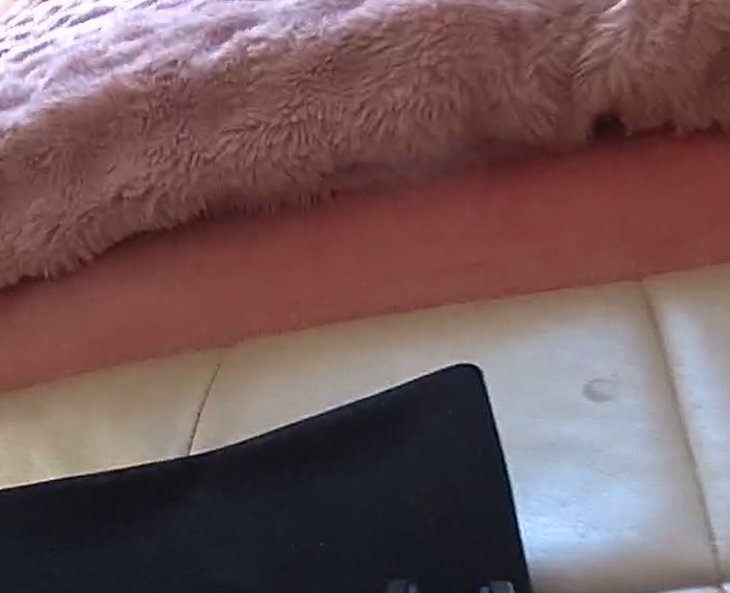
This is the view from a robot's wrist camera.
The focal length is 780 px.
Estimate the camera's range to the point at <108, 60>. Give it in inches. 18.7 inches.
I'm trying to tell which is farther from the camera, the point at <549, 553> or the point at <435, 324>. The point at <435, 324>.
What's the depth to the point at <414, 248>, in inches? 15.2 inches.
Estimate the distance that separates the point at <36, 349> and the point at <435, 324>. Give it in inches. 9.5 inches.
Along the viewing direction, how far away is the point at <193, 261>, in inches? 16.9 inches.
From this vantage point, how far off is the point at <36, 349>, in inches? 17.2 inches.
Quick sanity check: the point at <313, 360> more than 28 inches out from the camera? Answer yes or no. No.
